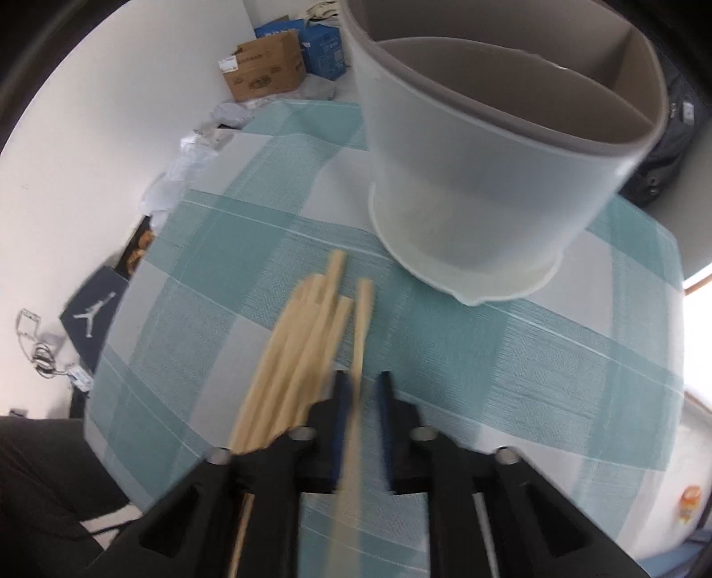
[request] Please report how much more distance separates the camera from the single chopstick @ (363, 320) than from the divided holder @ (489, 147).
[reply] 8.3 cm behind.
[request] Straight-line distance, the single chopstick @ (363, 320) to the divided holder @ (489, 147)?
[reply] Approximately 9.7 cm.
[request] What's the range from the camera to the point at (207, 281)?
[reply] It's roughly 15.1 cm from the lens.
[request] Estimate depth: the point at (584, 276).
[reply] Depth: 13.1 cm.
[request] does the point at (267, 297) sit further than 9 cm away from the lens
[reply] Yes
